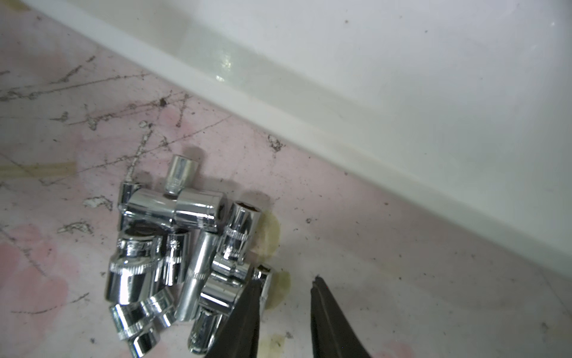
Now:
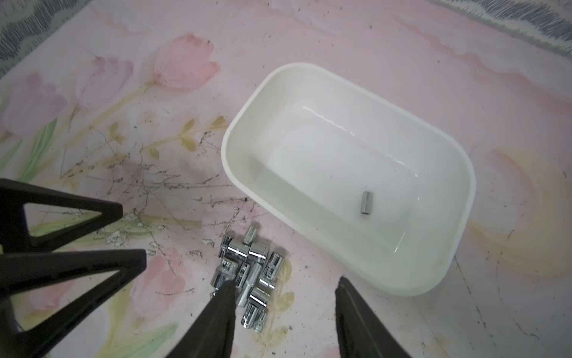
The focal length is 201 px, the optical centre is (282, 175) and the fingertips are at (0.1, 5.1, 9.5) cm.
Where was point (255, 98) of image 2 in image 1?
out of view
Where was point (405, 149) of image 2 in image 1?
out of view
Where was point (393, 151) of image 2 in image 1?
out of view
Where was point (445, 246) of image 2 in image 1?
out of view
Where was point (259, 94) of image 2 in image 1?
out of view
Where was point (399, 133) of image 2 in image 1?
out of view
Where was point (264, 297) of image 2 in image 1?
[230, 292]
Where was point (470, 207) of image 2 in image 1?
out of view
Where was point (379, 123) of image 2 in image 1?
out of view
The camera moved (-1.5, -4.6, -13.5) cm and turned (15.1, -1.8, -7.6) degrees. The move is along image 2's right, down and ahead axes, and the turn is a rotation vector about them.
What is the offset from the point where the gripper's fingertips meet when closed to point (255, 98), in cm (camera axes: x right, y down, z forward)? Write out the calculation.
Match in image 1: out of view, so can't triangulate
Depth ≈ 23.1 cm
Right of the camera ≈ -3.1 cm
Down from the camera ≈ -8.3 cm
Offset = (right, down, depth) − fingertips = (-3.1, -8.3, 23.1) − (0.1, 5.1, 9.5) = (-3.2, -13.4, 13.6) cm
Between the fingers? no
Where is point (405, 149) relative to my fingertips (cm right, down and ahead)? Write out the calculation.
Match in image 1: out of view, so can't triangulate
Depth ≈ 25.3 cm
Right of the camera ≈ 15.5 cm
Down from the camera ≈ -3.1 cm
Offset = (right, down, depth) − fingertips = (15.5, -3.1, 25.3) − (0.1, 5.1, 9.5) = (15.4, -8.2, 15.8) cm
Between the fingers? no
